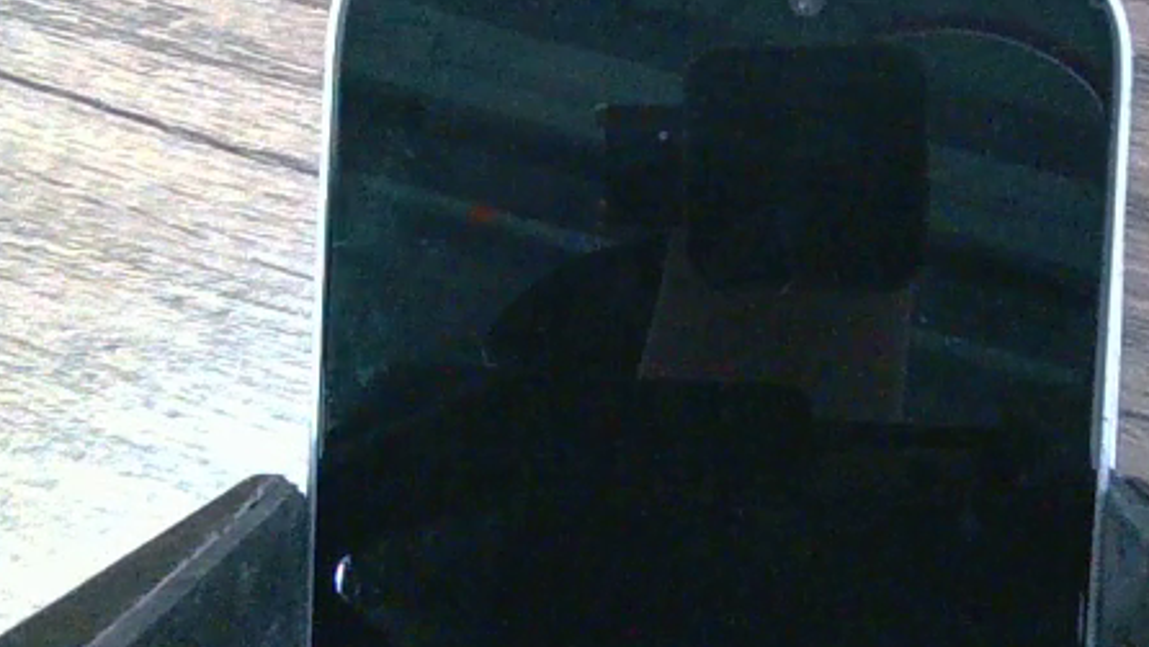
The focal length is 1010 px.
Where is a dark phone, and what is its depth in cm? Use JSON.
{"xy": [606, 581], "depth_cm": 8.9}
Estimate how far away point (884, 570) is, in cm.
8.8
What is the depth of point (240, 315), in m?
0.122
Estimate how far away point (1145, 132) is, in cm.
11.3
